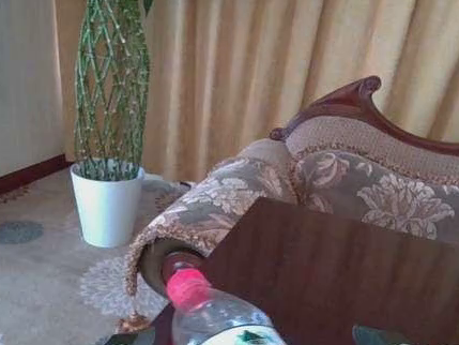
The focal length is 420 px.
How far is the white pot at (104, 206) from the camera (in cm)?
187.6
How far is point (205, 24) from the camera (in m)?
2.17
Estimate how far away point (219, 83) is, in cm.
226.6
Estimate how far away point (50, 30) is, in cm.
238.1
